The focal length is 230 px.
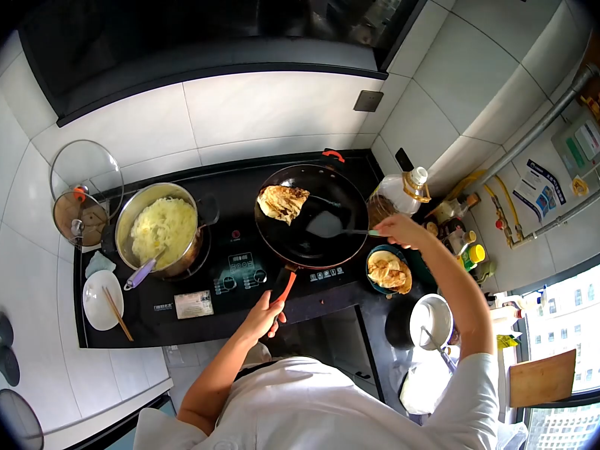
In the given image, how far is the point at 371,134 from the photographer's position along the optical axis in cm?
87.3

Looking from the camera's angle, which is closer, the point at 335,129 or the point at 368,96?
the point at 368,96

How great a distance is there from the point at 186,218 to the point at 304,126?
19.43 inches

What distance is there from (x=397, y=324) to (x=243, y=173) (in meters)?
0.759

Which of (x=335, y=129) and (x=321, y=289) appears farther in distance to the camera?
(x=335, y=129)

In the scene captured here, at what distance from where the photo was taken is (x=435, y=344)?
0.618 meters

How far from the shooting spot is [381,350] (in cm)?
66.4

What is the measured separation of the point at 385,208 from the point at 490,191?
46.1 centimetres

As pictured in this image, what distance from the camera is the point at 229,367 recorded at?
346 mm

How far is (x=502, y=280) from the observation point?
29.23 inches

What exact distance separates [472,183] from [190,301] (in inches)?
45.74

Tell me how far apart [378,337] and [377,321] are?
2.24 inches

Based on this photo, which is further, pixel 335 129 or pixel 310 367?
pixel 335 129

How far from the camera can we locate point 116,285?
0.556 m

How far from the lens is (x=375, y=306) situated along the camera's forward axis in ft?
2.367

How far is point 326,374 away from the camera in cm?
42.0

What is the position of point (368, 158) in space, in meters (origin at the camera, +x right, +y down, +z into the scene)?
(0.307, -0.303, 0.978)

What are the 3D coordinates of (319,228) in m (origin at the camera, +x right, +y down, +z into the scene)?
(0.057, 0.011, 0.684)

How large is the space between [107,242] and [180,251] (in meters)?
0.231

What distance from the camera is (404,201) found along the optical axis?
0.626 meters

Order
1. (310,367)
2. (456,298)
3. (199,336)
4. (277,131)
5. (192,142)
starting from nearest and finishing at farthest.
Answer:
1. (456,298)
2. (310,367)
3. (199,336)
4. (192,142)
5. (277,131)

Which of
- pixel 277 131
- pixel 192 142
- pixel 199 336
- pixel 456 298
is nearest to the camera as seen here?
pixel 456 298

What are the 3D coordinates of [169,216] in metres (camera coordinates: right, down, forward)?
(-0.373, -0.025, 0.580)
